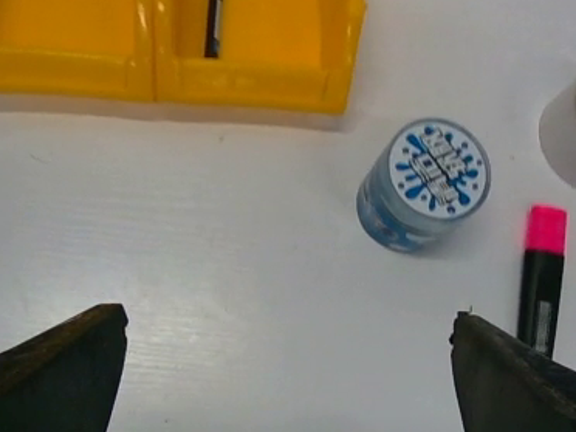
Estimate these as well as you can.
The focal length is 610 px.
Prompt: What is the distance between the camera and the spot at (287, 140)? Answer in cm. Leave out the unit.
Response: 41.6

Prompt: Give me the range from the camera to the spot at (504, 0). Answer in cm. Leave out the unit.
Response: 47.2

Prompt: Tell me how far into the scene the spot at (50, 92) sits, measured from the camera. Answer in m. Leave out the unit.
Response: 0.382

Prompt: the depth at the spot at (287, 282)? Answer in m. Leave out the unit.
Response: 0.387

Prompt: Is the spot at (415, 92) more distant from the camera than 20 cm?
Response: yes

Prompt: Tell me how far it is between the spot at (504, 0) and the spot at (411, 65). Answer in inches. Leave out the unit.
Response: 4.0

